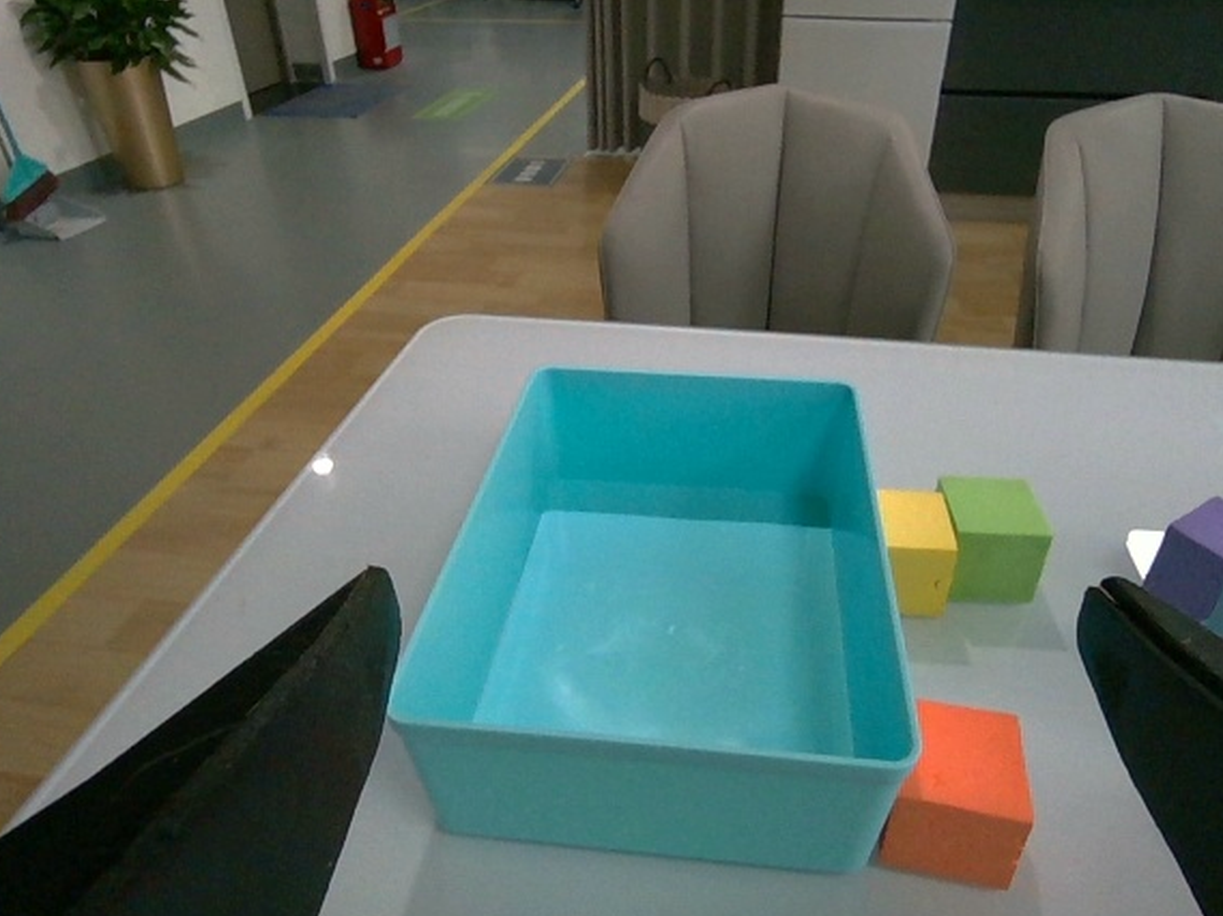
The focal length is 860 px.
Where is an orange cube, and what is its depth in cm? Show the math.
Pixel: (959, 824)
Edges: (947, 879), (983, 710)
Size in pixels = sqrt((983 - 947)^2 + (879 - 710)^2) = 173 px
Real size ≈ 8.2 cm
Depth = focal length * real size / size in pixels = 860 * 8.2 / 173 = 40.8 cm
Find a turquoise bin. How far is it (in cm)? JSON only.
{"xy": [652, 663], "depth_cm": 53.9}
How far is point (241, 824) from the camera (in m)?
0.070
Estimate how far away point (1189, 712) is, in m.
0.083
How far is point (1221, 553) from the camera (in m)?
0.525
